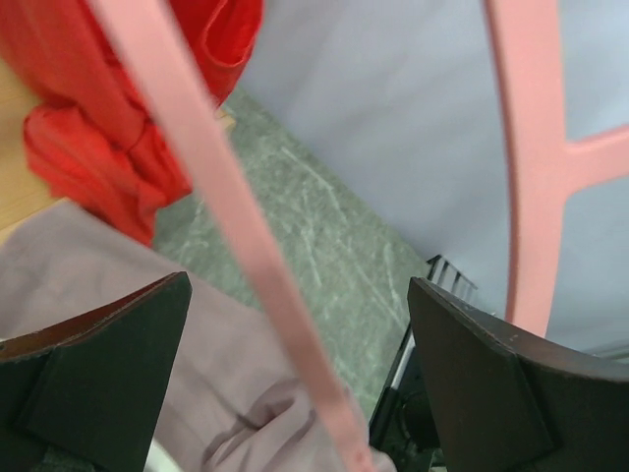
**Question:** How far back from the lens is pixel (48, 102)? I need it in m. Leave out the unit.
**Answer:** 0.351

**Question:** How far does the camera sit from pixel (538, 219)? I need it in m. Leave out the unit.
**Answer:** 0.127

**Question:** Report the depth value at pixel (304, 188). I need it in m. Leave out the unit.
**Answer:** 0.577

**Question:** which is deeper pixel (112, 255) or pixel (475, 107)
**Answer:** pixel (475, 107)

**Question:** nearer the camera? pixel (85, 216) or pixel (380, 337)
**Answer:** pixel (85, 216)

